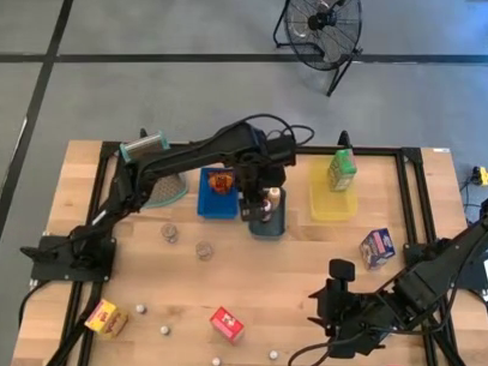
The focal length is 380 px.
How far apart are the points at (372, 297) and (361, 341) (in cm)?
10.2
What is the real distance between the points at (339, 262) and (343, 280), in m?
0.039
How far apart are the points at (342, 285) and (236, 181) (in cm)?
30.7
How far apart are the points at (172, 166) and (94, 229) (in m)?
0.286
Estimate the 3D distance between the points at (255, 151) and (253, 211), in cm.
16.3
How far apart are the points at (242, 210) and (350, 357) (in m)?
0.367
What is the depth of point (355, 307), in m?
0.700
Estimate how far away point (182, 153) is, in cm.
71.6
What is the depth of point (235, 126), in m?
0.717
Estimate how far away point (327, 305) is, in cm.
68.3
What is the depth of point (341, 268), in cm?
75.1
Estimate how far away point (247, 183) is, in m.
0.830
